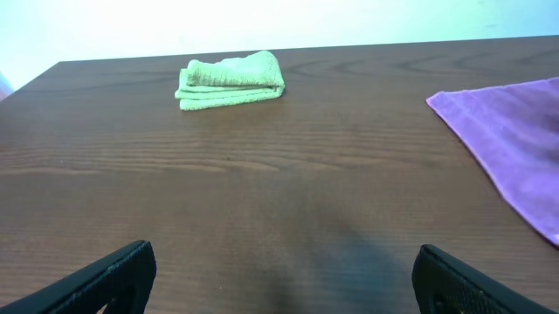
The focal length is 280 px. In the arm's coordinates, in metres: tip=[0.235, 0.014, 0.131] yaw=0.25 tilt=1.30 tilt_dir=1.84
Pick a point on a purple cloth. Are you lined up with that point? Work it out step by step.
Purple cloth: at (501, 118)
Spot straight below the gripper: below the image
Error right in the image ≈ 0.275 m
Error up in the image ≈ 0.257 m
Image right, in the arm's axes = (cos(yaw), sin(yaw)) = (cos(0.25), sin(0.25)) = (0.969, 0.247)
Image up, in the arm's axes = (-sin(yaw), cos(yaw)) = (-0.247, 0.969)
Move = error right × image right + error up × image up = 0.275 × (0.969, 0.247) + 0.257 × (-0.247, 0.969) = (0.203, 0.317) m
New position = tip + move = (0.235, 0.014) + (0.203, 0.317) = (0.438, 0.331) m
Length of the move = √(0.203² + 0.317²) = 0.376 m
Lined up (within 0.02 m)? 0.376 ≥ 0.02, so no
